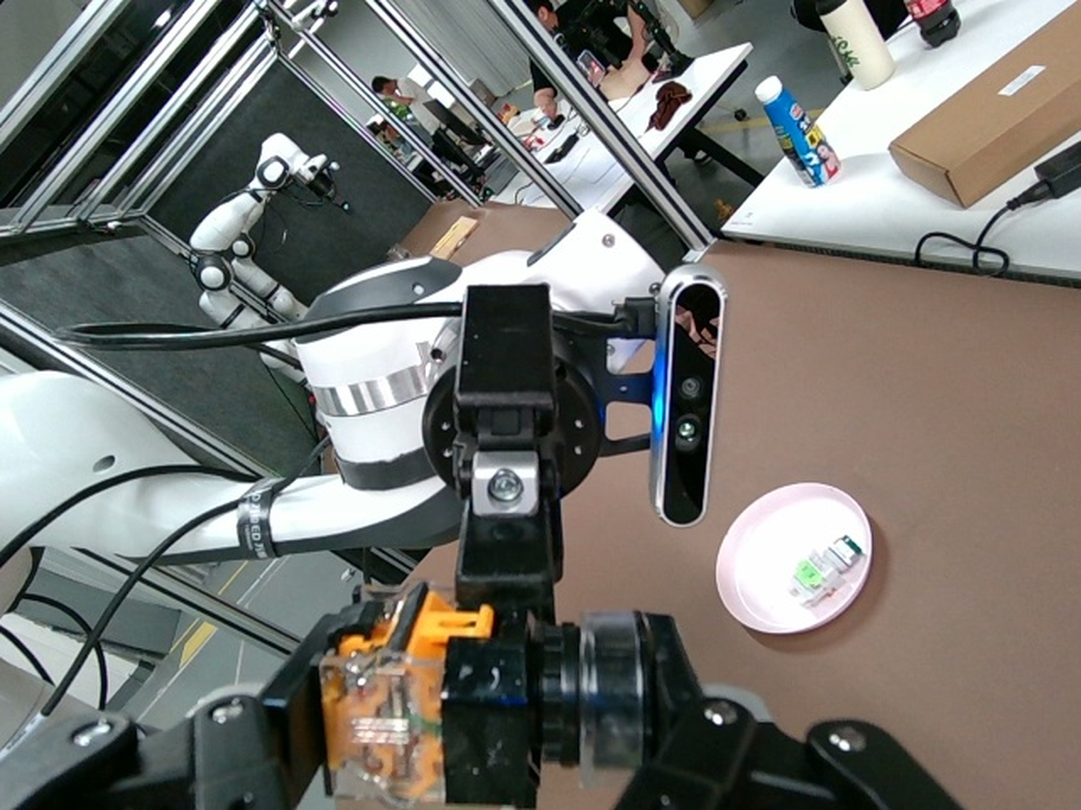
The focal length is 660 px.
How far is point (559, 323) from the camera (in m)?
0.234
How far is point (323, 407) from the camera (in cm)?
32.2
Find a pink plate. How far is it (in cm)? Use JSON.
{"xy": [794, 522], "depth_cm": 74.9}
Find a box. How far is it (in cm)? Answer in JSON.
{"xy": [1019, 108], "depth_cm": 81.9}
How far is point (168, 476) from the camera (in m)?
0.384
